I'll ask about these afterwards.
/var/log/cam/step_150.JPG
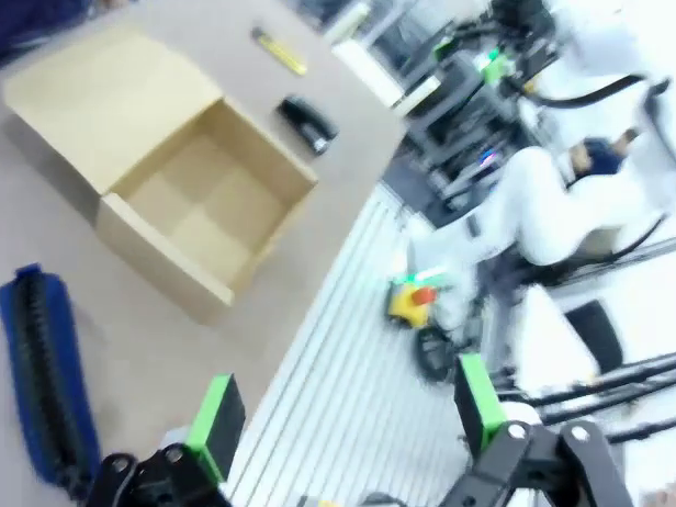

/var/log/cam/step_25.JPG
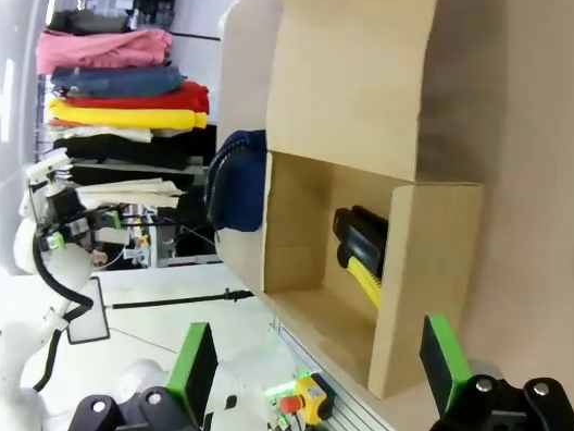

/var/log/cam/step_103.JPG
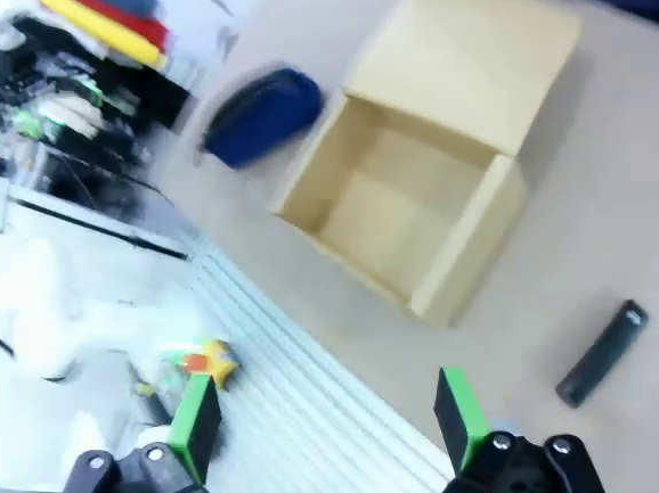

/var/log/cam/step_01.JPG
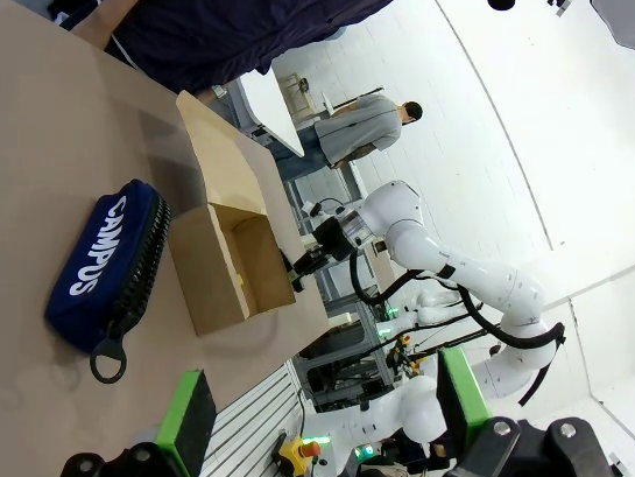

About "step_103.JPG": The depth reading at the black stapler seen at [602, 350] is 31 cm.
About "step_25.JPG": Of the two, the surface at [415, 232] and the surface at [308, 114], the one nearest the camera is the surface at [415, 232].
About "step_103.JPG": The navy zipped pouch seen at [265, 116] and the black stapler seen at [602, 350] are 54 cm apart.
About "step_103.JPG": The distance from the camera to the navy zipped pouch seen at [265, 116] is 61 cm.
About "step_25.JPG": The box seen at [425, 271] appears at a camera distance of 28 cm.
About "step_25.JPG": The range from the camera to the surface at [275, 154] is 45 cm.
